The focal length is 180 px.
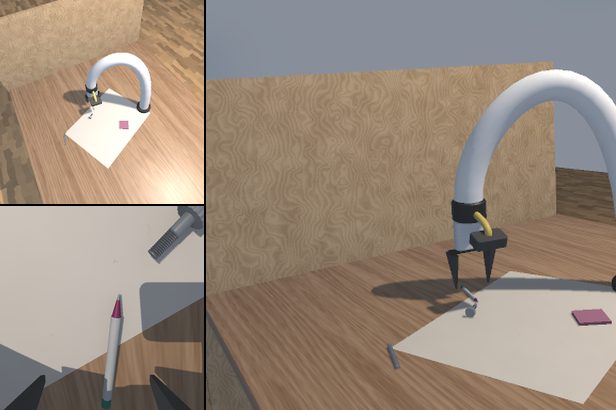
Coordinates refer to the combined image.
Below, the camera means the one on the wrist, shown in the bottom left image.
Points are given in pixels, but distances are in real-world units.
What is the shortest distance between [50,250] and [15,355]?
86 millimetres

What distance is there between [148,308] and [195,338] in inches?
1.76

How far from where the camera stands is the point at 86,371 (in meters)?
0.149

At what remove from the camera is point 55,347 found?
14.2 centimetres

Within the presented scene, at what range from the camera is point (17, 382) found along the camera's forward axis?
15.1 centimetres

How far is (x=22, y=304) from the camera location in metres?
0.132

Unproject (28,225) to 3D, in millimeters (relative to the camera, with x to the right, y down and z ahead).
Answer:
(-46, -52, 116)

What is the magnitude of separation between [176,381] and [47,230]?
5.89 inches

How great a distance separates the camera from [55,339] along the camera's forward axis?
140 mm

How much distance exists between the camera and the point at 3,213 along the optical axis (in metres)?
0.114

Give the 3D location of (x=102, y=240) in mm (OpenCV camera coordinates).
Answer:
(1, -44, 119)

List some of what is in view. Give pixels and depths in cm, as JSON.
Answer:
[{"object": "bolt", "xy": [187, 218], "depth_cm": 10.4}, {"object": "pen", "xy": [111, 355], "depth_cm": 13.6}]

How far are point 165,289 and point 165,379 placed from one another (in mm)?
76

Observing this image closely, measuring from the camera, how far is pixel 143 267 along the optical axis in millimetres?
125

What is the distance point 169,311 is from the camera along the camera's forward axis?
0.134 m
